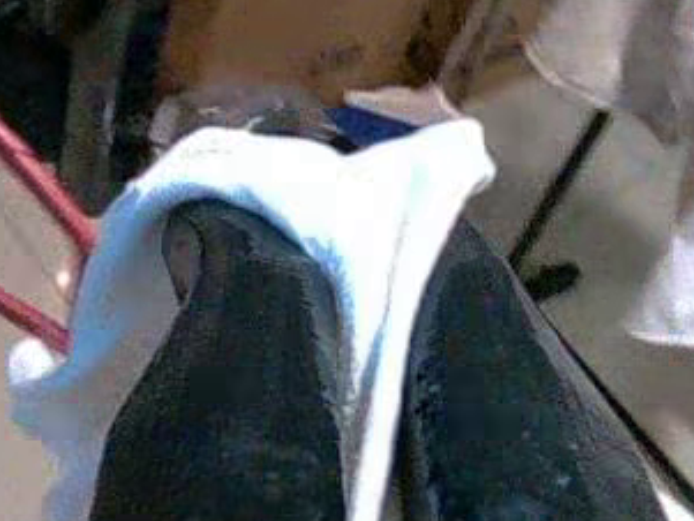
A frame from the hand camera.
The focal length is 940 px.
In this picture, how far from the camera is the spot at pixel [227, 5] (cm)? 114.3
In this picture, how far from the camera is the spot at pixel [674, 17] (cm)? 91.0
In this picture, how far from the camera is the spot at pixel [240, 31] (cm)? 119.2
